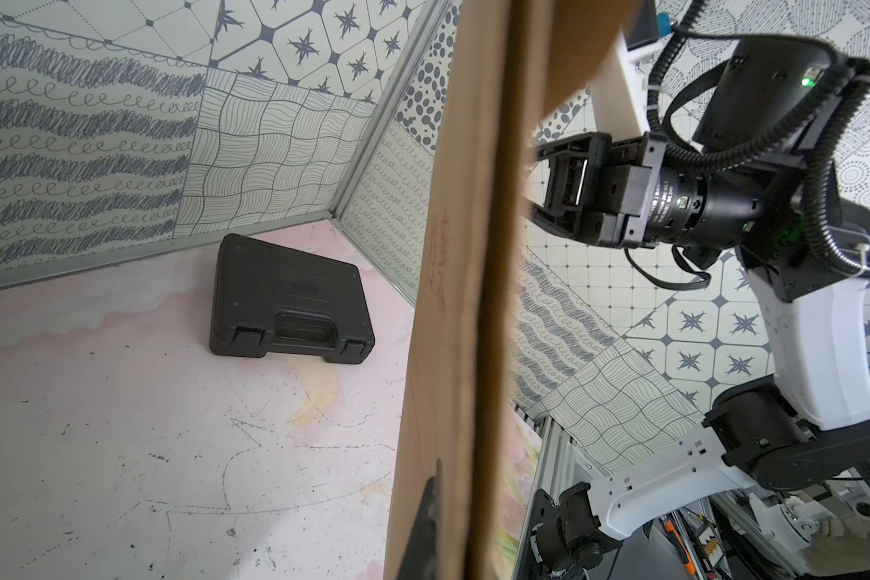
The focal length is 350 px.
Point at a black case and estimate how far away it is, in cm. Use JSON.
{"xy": [289, 302], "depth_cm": 53.3}
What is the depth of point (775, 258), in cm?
24.8
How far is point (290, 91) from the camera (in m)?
0.56
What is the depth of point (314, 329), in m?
0.56
